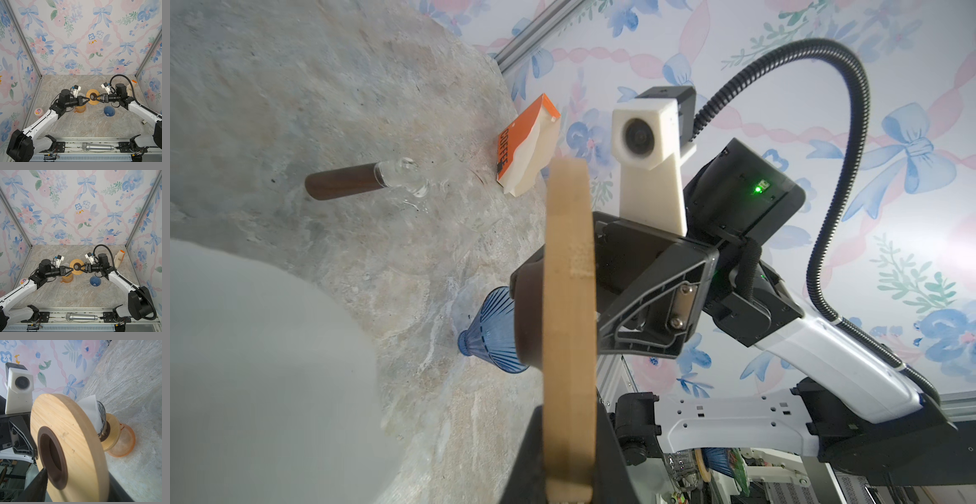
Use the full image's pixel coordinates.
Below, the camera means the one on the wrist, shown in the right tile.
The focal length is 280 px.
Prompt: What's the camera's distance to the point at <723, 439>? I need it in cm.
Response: 41.2 cm

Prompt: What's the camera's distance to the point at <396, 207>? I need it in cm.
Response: 34.4 cm

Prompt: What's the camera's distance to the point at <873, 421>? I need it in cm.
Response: 28.8 cm

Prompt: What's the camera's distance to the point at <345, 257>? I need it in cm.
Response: 27.9 cm

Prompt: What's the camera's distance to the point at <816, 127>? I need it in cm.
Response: 53.1 cm

